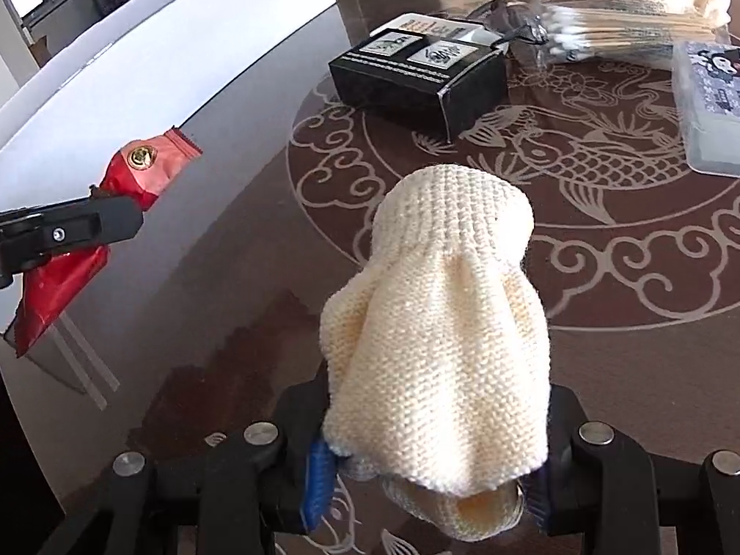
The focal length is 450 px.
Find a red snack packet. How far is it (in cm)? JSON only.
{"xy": [141, 169], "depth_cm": 17.3}
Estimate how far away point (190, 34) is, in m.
0.335
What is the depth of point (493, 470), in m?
0.069
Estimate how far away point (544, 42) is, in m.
0.267
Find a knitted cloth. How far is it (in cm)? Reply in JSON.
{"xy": [435, 338], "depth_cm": 8.0}
